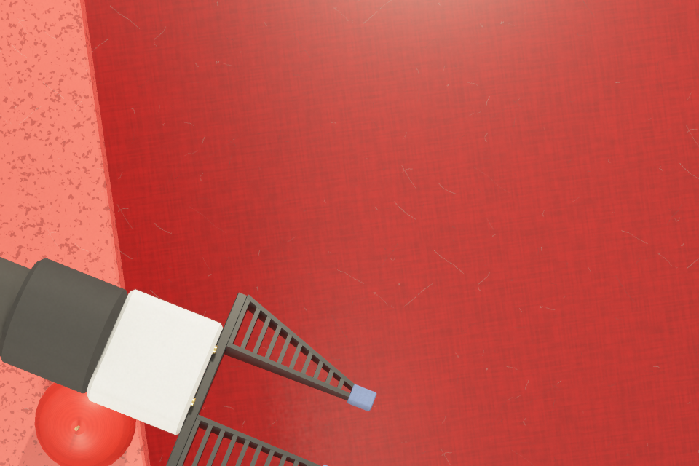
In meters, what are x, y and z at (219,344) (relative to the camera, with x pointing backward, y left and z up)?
(-1.020, 0.076, -0.065)

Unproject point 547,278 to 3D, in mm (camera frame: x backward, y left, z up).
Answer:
(-2070, -235, -54)

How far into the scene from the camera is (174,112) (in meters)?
2.067

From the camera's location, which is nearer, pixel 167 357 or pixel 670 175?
pixel 167 357

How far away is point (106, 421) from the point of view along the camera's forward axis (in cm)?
130.8

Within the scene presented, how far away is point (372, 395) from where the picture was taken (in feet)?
3.362

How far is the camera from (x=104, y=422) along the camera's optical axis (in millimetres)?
1307

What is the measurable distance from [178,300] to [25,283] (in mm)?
1081

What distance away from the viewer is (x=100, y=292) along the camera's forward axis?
3.283 feet

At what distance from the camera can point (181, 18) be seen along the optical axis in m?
2.065

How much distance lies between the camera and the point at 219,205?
2.069 metres

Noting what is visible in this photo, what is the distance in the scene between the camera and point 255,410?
6.802 feet

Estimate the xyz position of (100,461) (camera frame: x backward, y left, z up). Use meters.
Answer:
(-1.318, 0.188, -0.173)

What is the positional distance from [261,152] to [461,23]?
0.283 m

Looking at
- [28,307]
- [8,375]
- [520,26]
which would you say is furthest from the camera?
[520,26]

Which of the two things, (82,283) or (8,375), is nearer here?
(82,283)

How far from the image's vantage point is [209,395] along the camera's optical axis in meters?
2.073

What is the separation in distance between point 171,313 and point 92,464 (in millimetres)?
342

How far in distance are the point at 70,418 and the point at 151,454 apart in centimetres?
78.1

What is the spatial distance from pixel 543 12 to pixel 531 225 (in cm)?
25.2

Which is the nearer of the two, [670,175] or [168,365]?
[168,365]

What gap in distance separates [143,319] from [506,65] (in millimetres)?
1127

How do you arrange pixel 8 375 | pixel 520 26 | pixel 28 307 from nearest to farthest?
pixel 28 307 < pixel 8 375 < pixel 520 26
